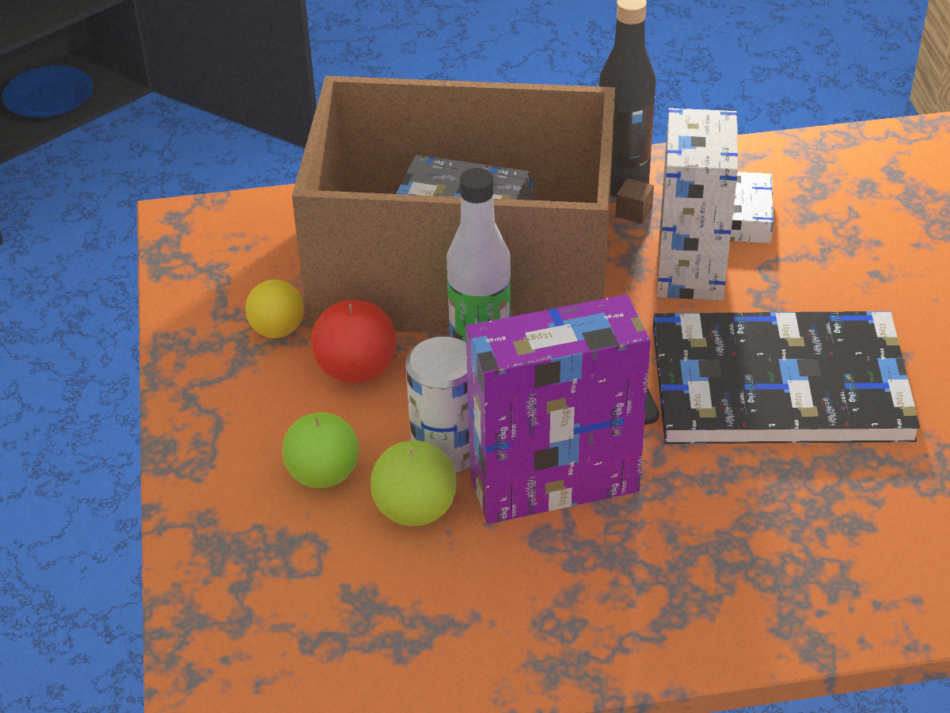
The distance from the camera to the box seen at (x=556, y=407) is 4.7 ft.
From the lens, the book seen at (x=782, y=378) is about 5.3 ft away.
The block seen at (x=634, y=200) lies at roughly 5.9 ft from the camera.
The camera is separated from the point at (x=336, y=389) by 5.4 ft.
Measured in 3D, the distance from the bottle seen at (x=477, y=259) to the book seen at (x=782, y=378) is 1.1 ft.
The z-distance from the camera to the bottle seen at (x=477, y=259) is 5.1 ft.
